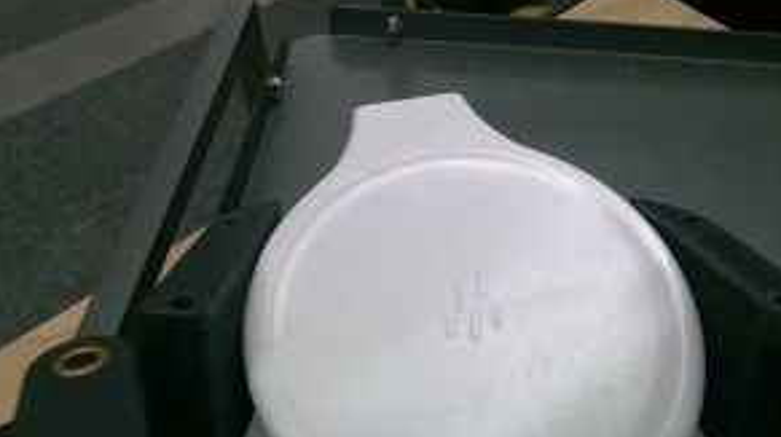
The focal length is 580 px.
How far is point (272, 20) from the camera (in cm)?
163.5
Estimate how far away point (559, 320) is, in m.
0.08
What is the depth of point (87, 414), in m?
0.06
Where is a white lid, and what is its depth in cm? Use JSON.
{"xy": [476, 352], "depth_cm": 7.8}
